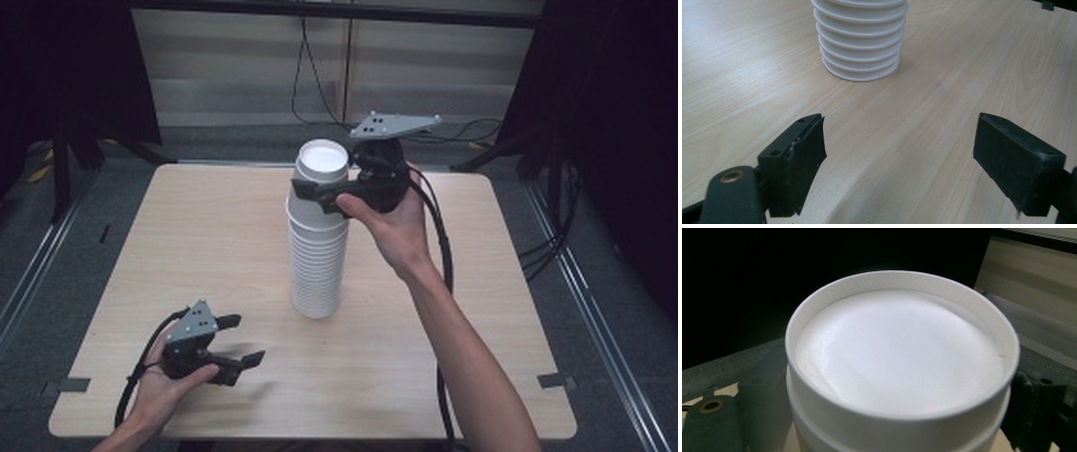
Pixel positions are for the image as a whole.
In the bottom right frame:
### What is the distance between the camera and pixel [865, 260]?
1.10 meters.

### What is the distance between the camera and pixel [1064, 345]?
1.58 meters.

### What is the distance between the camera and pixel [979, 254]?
1.28 meters.

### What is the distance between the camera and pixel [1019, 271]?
1.46 meters.

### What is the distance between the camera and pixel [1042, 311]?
1.43 meters.

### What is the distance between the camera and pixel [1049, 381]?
0.07 meters.

